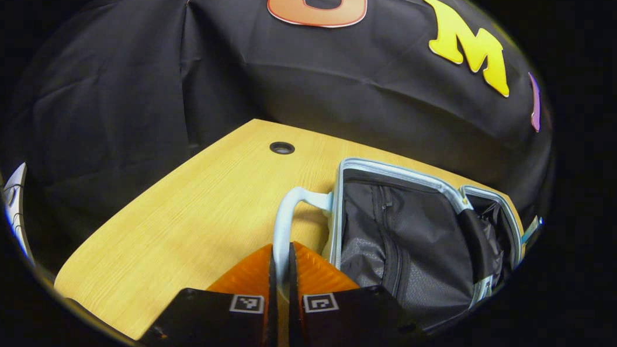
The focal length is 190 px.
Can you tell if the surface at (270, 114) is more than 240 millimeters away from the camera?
yes
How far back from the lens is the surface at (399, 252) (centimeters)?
The depth is 17.3 centimeters.
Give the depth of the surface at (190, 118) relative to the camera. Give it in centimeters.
48.5 centimeters from the camera.
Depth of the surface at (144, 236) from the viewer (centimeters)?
It's about 13.3 centimeters away.
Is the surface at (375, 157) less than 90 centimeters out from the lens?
yes
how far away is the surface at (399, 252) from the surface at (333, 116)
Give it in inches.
About 15.1 inches, straight-line.
